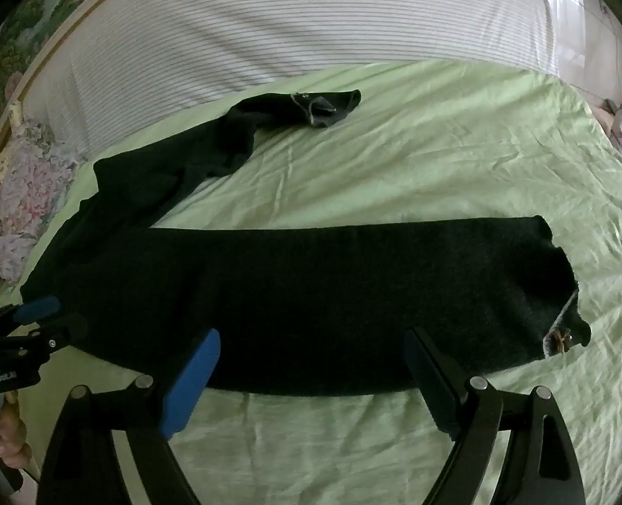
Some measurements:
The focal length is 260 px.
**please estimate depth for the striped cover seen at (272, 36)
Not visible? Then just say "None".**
12.6 inches

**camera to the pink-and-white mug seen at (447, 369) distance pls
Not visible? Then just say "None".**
None

